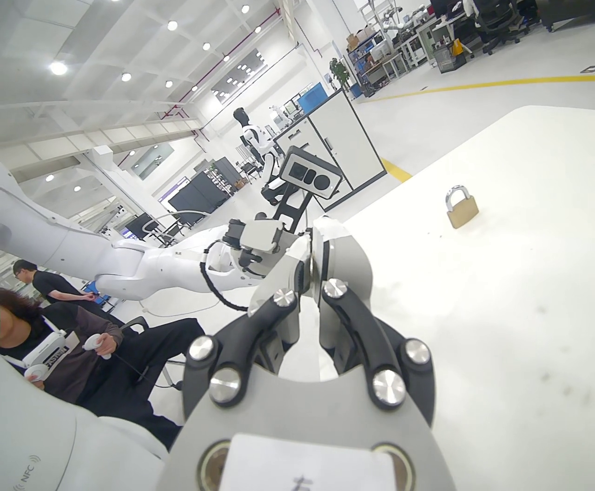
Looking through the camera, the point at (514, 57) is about 2.4 m away.
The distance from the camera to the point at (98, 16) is 2.7 m.
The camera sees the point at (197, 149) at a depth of 5.8 m.
